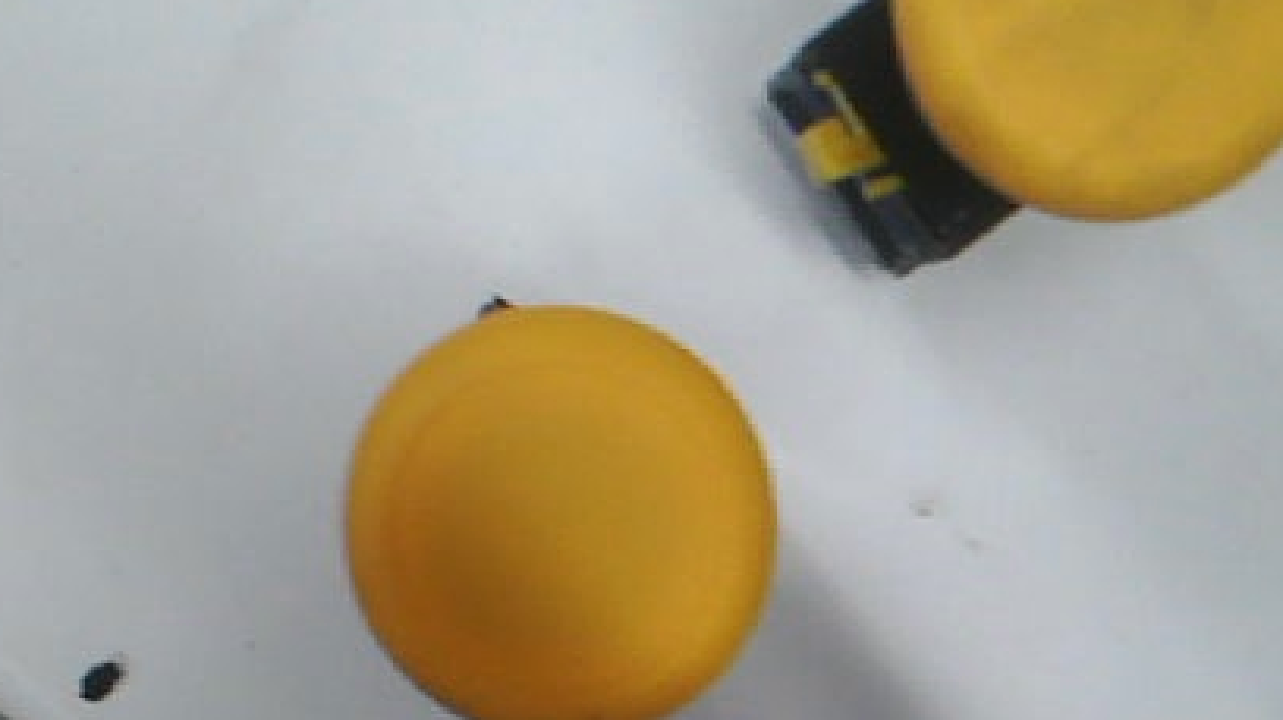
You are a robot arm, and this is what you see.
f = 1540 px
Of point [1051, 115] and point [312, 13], point [312, 13] is lower.
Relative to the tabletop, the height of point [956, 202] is 0.035 m.
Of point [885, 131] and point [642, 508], point [885, 131] is lower.
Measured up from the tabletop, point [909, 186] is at 0.035 m.
